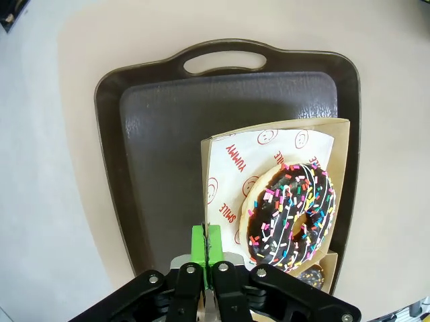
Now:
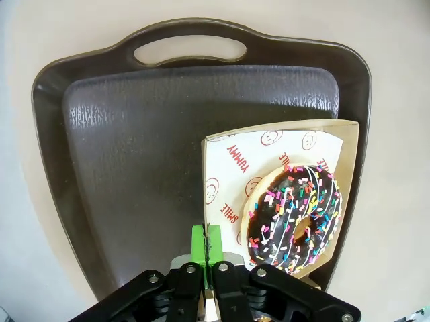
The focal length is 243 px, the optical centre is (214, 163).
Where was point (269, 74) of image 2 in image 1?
[283, 79]
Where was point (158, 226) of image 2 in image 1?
[199, 205]
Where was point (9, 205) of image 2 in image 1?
[54, 200]
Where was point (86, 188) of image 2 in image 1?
[137, 176]
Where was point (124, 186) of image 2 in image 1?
[172, 172]
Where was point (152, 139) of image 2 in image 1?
[197, 132]
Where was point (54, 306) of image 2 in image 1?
[87, 302]
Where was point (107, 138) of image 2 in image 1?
[158, 132]
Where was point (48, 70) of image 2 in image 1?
[111, 76]
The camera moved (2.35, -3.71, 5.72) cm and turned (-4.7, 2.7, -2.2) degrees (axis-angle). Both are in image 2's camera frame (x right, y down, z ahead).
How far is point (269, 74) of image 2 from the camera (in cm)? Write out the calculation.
In image 1: (283, 79)
Lens distortion: too large to triangulate
Depth by eye ≈ 18.3 cm
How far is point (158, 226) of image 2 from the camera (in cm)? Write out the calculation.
In image 1: (199, 205)
Lens distortion: small
With the camera's turn undone = (199, 205) rotated by (4.7, -2.7, 2.2) degrees = (186, 184)
Shift in y = 184 − 226 = -42 px
Pixels from centre = 184 − 163 = 21 px
Depth = (focal length × move down − pixels from centre × move ahead) / shift = (243 × (-3.71) − 21 × 5.72) / (-42) = (-901.53 − 120.12) / (-42) = -1021.65 / (-42) = 24.3 cm
